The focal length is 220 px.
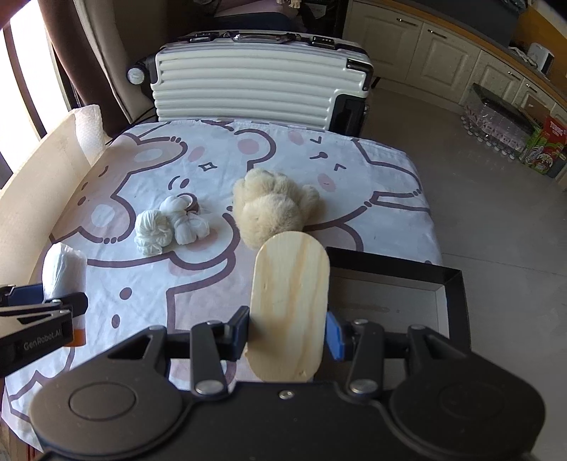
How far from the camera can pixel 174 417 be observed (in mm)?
38

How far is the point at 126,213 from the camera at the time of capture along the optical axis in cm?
34.1

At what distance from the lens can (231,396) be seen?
52mm

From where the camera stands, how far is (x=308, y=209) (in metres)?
0.330

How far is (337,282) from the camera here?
0.303m

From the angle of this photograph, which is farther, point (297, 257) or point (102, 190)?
point (102, 190)

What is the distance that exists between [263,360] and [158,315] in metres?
0.222

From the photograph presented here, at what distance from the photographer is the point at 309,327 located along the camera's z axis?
0.121m

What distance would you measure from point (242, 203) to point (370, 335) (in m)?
0.268

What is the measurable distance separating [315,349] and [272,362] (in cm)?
2.6

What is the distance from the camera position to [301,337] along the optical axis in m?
0.120

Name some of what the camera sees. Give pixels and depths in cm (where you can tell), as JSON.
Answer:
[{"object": "bear-print cloth", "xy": [383, 199]}, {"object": "white ribbed suitcase", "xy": [255, 89]}, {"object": "pale wooden oval block", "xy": [289, 305], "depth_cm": 12.5}, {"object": "open black box", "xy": [457, 301]}]

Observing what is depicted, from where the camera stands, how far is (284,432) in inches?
1.54

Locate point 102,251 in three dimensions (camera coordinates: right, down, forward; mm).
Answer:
(-318, 21, 291)

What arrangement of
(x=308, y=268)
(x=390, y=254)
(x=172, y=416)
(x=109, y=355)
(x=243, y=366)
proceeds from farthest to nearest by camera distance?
(x=390, y=254)
(x=243, y=366)
(x=308, y=268)
(x=109, y=355)
(x=172, y=416)

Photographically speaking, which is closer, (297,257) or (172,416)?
(172,416)

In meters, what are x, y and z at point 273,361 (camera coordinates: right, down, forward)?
(-0.008, 0.071, 0.117)

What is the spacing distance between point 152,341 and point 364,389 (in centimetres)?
8.0
